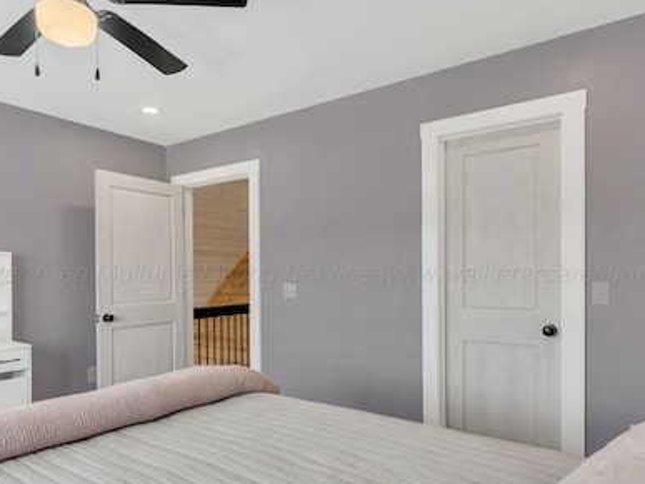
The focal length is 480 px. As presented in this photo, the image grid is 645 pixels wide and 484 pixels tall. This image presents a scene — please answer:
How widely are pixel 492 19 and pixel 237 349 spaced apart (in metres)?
4.17

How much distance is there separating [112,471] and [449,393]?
2.19 m

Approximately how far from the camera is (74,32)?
165cm

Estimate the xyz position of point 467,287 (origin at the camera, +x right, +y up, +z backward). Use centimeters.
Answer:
(86, -28, -297)

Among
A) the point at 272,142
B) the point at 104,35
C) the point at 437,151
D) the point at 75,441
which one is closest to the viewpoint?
the point at 75,441

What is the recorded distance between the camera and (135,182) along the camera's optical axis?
3.77m

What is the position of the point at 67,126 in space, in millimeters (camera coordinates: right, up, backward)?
(-1983, 891, -3656)

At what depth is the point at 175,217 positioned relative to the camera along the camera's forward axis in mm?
4105

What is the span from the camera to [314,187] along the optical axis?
138 inches

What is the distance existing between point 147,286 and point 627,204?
10.6ft

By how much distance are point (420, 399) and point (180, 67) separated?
2285 millimetres

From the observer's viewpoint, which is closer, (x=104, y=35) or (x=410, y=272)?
(x=104, y=35)

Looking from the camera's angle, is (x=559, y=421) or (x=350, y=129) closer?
(x=559, y=421)

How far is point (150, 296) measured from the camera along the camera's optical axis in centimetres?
383

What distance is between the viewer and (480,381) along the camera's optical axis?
290 centimetres

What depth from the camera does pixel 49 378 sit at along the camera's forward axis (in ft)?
11.2

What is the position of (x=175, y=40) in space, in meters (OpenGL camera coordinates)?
(-0.77, 1.03, -2.52)

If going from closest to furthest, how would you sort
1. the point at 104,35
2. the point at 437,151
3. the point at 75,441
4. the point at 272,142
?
the point at 75,441 < the point at 104,35 < the point at 437,151 < the point at 272,142

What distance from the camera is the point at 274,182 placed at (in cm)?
370

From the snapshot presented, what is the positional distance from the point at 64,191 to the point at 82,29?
7.57ft

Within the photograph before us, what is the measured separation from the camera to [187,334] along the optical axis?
413 centimetres

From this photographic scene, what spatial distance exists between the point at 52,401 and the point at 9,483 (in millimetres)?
430

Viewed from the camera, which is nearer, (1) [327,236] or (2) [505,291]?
(2) [505,291]
